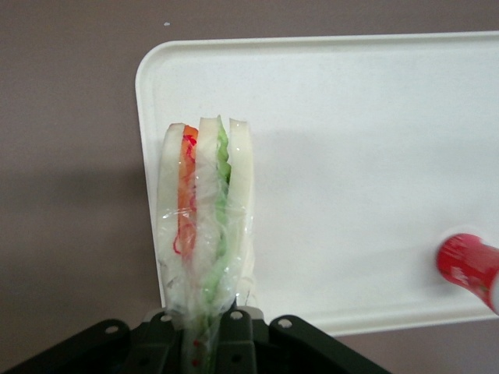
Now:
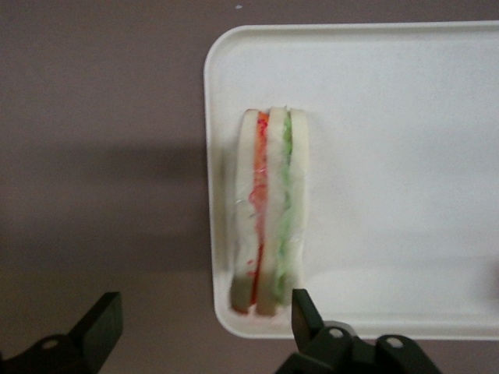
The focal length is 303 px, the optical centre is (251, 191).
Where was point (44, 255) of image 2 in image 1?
out of view
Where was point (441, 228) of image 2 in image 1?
[376, 224]
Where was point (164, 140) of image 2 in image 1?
[100, 155]
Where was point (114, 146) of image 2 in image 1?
[47, 163]
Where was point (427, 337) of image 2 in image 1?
[374, 329]
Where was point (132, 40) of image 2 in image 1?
[60, 57]
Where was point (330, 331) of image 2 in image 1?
on the gripper
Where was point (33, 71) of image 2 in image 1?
out of view
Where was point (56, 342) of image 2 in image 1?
on the gripper
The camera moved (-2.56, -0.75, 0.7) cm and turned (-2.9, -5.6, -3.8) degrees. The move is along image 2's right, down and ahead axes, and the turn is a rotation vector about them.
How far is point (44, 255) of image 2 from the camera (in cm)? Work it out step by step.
In image 1: out of view, so can't triangulate
Depth ≈ 28.5 cm
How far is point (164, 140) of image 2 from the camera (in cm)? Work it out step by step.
In image 1: (100, 155)
Lens distortion: small
With the camera's turn undone = (100, 155) rotated by (2.9, 5.6, 3.8) degrees = (137, 133)
Disparity in x = 137 - 164 = -27 px
Pixels from centre = 137 - 251 = -114 px
Depth = (focal length · move right - pixels from centre · move ahead) / disparity = (303 · (-2.56) - (-114) · 0.7) / (-27) = (-775.68 - (-79.8)) / (-27) = -695.88 / (-27) = 25.8 cm
